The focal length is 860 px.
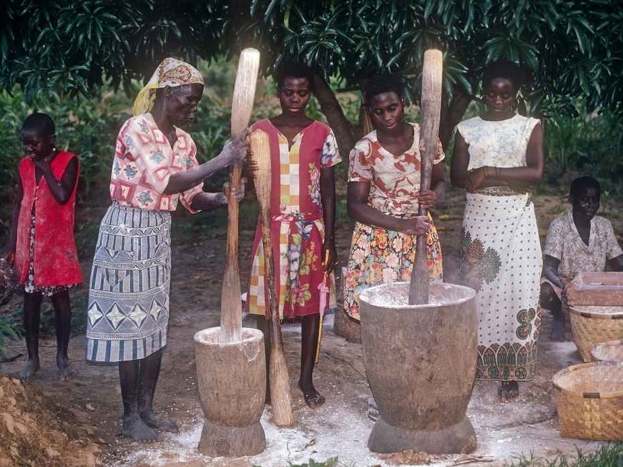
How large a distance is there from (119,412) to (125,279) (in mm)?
923

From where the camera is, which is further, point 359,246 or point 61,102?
point 61,102

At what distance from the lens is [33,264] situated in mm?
4790

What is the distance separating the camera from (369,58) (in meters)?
4.64

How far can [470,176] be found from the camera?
4.33 m

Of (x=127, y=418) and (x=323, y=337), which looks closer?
(x=127, y=418)

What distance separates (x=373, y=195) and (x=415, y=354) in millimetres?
977

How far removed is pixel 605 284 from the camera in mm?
5014

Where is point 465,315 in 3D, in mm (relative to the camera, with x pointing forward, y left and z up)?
(3579, -645, -341)

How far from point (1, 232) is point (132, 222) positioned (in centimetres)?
531

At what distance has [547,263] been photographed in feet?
17.3

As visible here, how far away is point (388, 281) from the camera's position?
4213 mm

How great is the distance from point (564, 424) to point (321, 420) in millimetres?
1141

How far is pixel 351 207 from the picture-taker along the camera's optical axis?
13.7 feet

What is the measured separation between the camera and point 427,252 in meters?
4.17

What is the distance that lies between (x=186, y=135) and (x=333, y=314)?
245 cm

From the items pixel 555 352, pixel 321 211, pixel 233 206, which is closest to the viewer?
pixel 233 206

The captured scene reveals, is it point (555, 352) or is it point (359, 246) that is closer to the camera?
point (359, 246)

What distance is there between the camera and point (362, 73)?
522cm

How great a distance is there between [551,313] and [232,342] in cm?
288

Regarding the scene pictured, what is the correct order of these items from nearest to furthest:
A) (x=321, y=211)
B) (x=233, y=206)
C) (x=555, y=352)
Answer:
(x=233, y=206)
(x=321, y=211)
(x=555, y=352)

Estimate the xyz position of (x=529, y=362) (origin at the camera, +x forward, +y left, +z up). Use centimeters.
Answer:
(440, -112, -66)

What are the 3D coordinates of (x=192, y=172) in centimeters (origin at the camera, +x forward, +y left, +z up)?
(363, 50, 26)
